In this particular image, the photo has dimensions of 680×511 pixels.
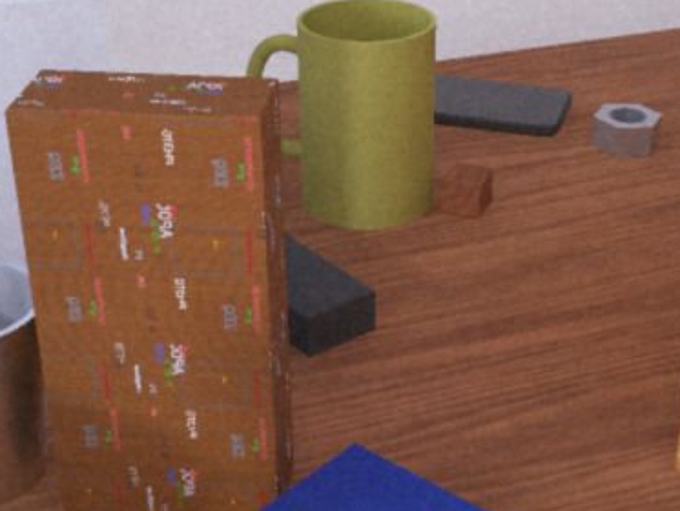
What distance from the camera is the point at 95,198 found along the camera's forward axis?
463mm

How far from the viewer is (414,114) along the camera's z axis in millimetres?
724

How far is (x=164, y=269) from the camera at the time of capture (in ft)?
1.553

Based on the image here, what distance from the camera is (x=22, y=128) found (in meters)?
0.453

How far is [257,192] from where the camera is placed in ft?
1.488

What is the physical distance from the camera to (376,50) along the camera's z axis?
69.5 centimetres

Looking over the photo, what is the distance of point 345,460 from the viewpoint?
497mm

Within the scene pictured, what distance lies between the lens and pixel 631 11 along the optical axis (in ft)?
4.681

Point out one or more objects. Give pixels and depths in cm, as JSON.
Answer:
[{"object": "cube", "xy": [467, 190], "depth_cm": 75.0}, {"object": "nut", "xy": [626, 130], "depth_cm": 82.0}, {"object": "box", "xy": [159, 289], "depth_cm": 47.8}]
